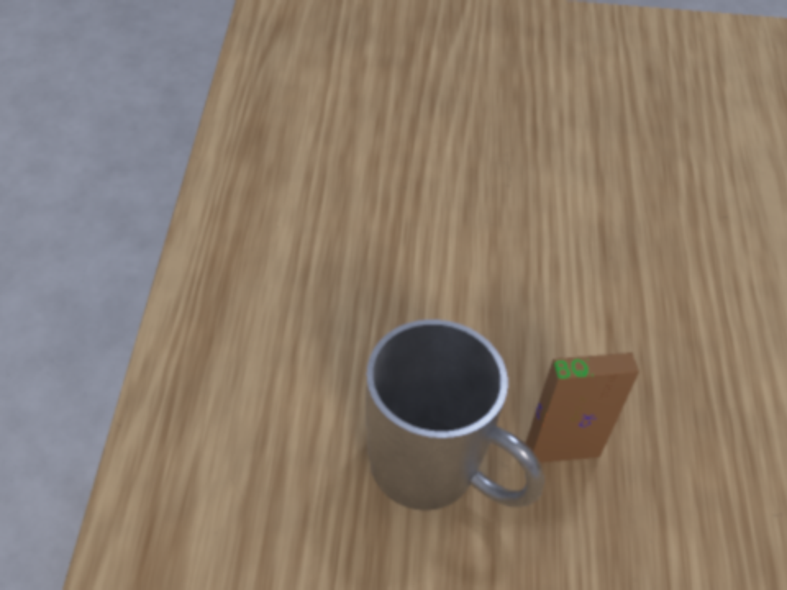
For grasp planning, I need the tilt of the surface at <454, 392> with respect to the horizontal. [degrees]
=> 86
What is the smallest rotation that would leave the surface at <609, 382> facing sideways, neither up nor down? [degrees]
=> 1
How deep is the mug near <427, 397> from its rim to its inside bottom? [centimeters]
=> 9.7
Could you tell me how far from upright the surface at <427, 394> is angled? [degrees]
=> 5
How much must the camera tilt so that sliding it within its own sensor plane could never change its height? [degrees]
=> 38
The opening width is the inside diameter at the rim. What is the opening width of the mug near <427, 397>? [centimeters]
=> 7.1
